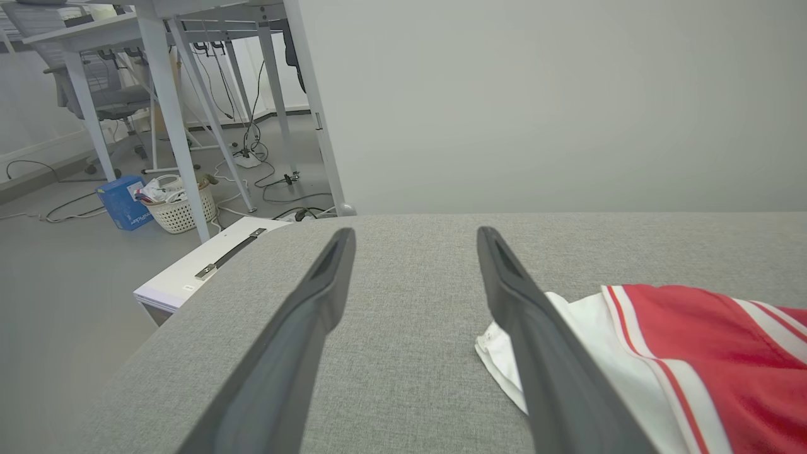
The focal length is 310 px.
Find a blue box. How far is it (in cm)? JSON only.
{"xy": [130, 215], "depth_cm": 126.5}
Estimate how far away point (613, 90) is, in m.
0.478
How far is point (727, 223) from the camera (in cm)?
32.6
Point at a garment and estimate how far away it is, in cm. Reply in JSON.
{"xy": [698, 352], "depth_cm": 18.9}
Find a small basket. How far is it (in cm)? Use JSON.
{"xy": [172, 215], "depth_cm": 117.0}
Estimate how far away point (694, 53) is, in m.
0.426
